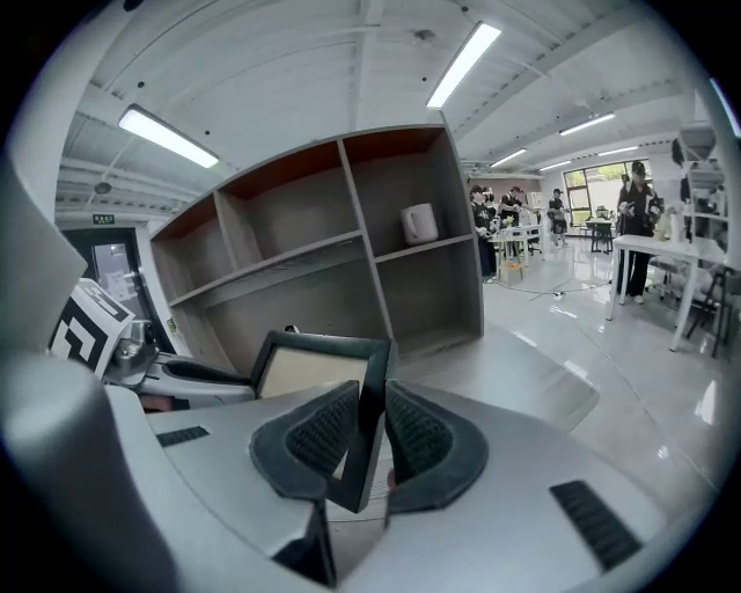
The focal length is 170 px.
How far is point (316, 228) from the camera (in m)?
0.459
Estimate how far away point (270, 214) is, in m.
0.432
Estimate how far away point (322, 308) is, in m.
0.523
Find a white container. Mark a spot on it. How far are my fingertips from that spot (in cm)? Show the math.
Where the fingertips would meet: pixel (363, 377), depth: about 10.7 cm
White container: pixel (418, 220), depth: about 38.5 cm
Ahead = object depth - fingertip depth = 38.5 - 10.7 = 27.8 cm
Right of the fingertips: about 11.0 cm
Down from the fingertips: about -22.8 cm
Straight-line distance = sqrt(ahead^2 + right^2 + down^2) = sqrt(27.8^2 + 11.0^2 + (-22.8)^2) = 37.6 cm
